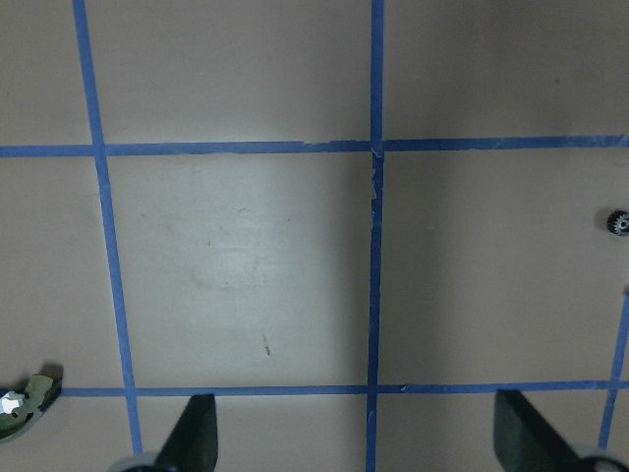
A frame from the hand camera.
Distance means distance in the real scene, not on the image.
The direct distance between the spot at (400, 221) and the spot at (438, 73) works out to 129 millimetres.
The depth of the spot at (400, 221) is 411 millimetres.
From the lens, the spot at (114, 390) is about 458 millimetres away.
